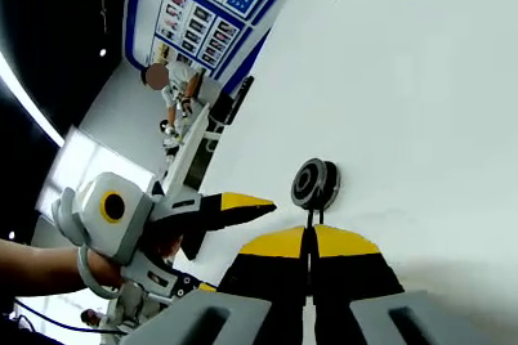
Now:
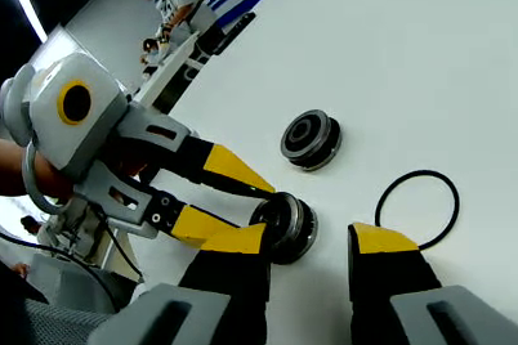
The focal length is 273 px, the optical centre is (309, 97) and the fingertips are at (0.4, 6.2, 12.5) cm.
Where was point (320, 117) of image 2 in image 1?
[316, 164]
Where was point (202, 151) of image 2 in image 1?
[217, 201]
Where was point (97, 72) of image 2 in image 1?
[124, 183]
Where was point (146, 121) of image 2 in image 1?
[170, 204]
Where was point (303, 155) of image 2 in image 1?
[310, 200]
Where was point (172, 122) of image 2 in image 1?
[191, 194]
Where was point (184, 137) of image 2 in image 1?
[200, 199]
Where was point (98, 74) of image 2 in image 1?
[125, 183]
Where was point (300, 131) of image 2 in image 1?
[304, 181]
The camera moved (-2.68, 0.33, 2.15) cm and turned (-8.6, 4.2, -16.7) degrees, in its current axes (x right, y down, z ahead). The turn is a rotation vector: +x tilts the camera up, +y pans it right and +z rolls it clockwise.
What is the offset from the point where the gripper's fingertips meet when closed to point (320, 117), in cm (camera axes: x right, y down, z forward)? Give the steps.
Match in image 1: (316, 164)
Lens distortion: small
With the camera's turn undone = (316, 164) rotated by (8.6, -4.2, 16.7) degrees = (283, 119)
Parallax in x = 283 − 320 = -37 px
Pixels from centre = 283 − 309 = -26 px
Depth = (focal length × move right − pixels from centre × move ahead) ÷ parallax = (273 × (-2.68) − (-26) × 2.15) ÷ (-37) = (-731.64 − (-55.9)) ÷ (-37) = -675.74 ÷ (-37) = 18.3 cm
Right of the camera = (x − centre x) × depth ÷ focal length = (320 − 309) × 18.3 ÷ 273 = 0.7 cm
Down from the camera = (y − centre y) × depth ÷ focal length = (117 − 97) × 18.3 ÷ 273 = 1.3 cm
From the fingertips = (right, down, depth) − fingertips = (0.7, 1.3, 18.3) − (0.4, 6.2, 12.5) = (0.3, -4.9, 5.8) cm
Would the fingertips close on that exact spot? no
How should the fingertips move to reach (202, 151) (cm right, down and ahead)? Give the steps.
Match in image 1: (217, 201)
Lens distortion: too large to triangulate
Estimated depth ≈ 16.0 cm
Right of the camera ≈ -6.7 cm
Down from the camera ≈ 3.4 cm
From the fingertips = (right, down, depth) − fingertips = (-6.7, 3.4, 16.0) − (0.4, 6.2, 12.5) = (-7.1, -2.8, 3.5) cm
Would the fingertips close on that exact spot? no
